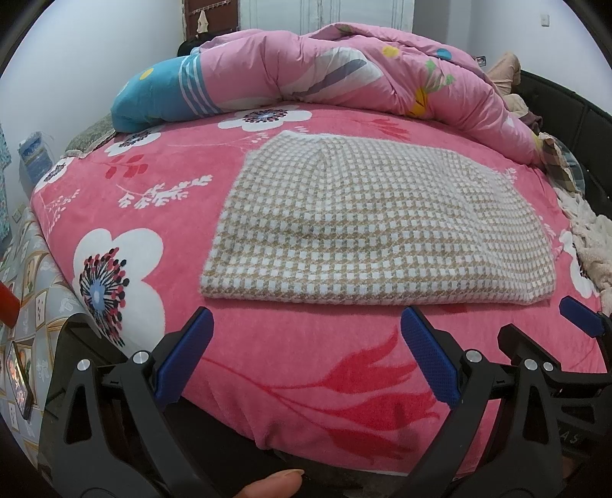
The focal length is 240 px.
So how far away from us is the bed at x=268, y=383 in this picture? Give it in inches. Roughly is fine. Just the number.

7

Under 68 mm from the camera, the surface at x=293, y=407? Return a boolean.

False

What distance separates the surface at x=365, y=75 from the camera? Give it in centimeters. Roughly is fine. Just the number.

53

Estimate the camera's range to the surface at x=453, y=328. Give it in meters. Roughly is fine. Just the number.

0.19

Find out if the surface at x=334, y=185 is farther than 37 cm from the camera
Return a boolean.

False

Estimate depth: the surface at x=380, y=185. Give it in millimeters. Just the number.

254

